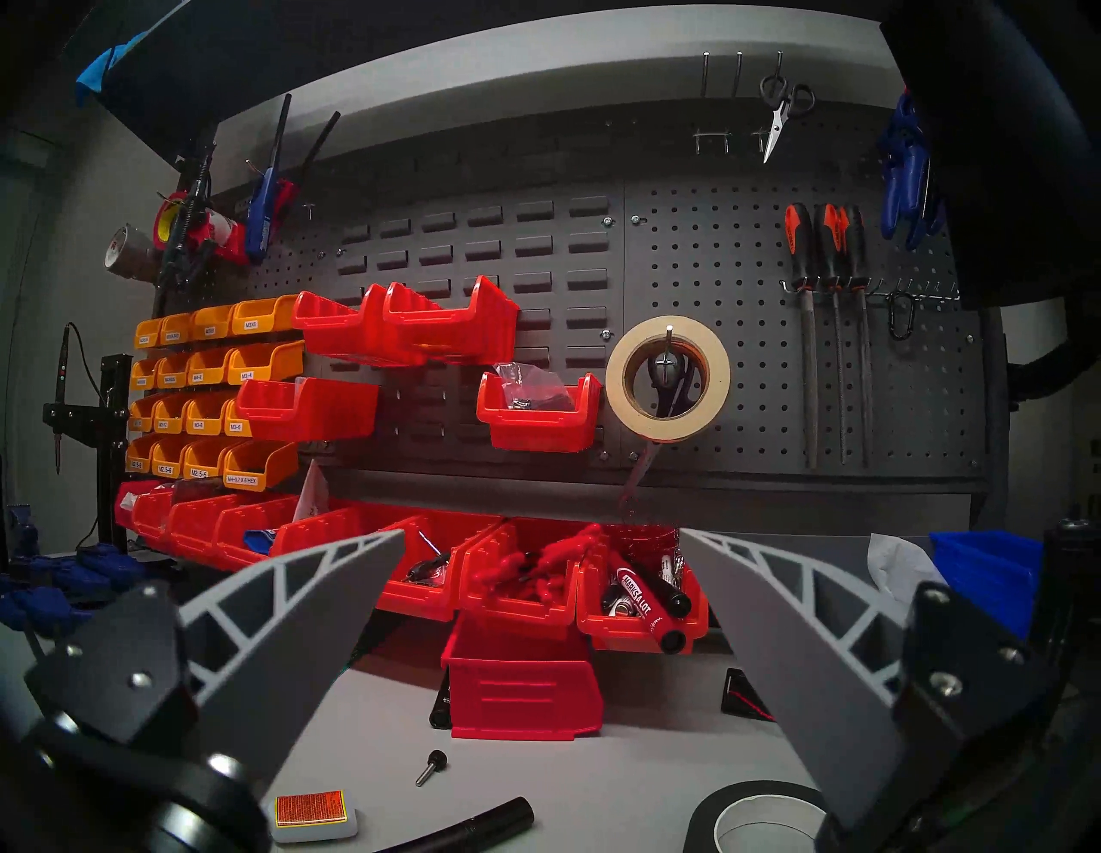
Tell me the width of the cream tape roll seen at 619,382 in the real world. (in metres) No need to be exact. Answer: Around 0.11 metres, I'd say.
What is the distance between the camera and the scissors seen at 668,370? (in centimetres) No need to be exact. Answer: The scissors seen at 668,370 sits about 45 centimetres away.
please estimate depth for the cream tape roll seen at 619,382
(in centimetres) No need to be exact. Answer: 40 centimetres from the camera.
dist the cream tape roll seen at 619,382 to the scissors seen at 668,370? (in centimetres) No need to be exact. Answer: It comes to 8 centimetres.
